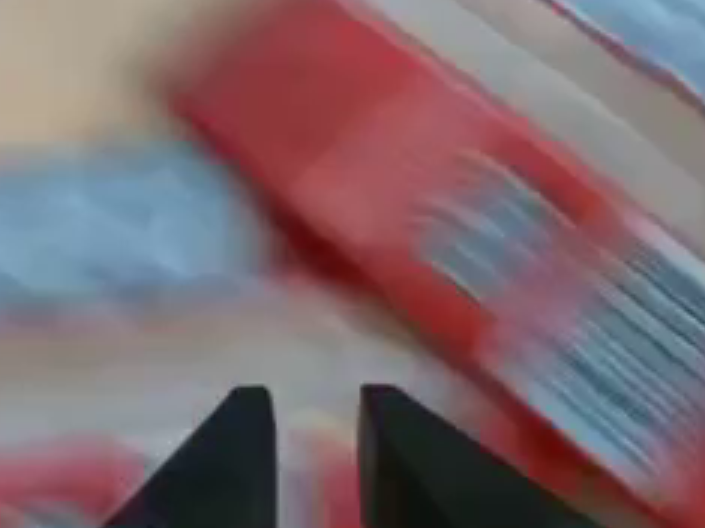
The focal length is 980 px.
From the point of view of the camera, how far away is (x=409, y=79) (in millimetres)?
182

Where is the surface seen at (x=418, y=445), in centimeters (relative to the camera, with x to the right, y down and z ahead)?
(0.6, 1.6, 9.0)

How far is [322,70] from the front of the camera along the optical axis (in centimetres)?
18.3

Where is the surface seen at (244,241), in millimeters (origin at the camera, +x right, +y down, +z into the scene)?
(-21, -4, 180)

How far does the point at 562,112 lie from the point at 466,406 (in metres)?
0.06

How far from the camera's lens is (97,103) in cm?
20.5

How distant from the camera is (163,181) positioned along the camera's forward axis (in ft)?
0.61

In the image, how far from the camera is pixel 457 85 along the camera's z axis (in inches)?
7.14

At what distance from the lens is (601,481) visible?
6.43 inches

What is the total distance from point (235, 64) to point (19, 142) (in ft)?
0.18

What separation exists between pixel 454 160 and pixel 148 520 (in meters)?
0.12

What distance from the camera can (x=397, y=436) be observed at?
0.09m

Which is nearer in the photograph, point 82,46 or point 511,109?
point 511,109

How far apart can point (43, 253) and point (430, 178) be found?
0.245 ft

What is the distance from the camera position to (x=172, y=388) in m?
0.17

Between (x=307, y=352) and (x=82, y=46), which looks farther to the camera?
(x=82, y=46)

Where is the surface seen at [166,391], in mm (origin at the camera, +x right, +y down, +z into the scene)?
(-34, 23, 171)

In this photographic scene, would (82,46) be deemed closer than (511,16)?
No

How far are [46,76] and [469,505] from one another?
0.16 meters

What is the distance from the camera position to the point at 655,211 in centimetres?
17.6
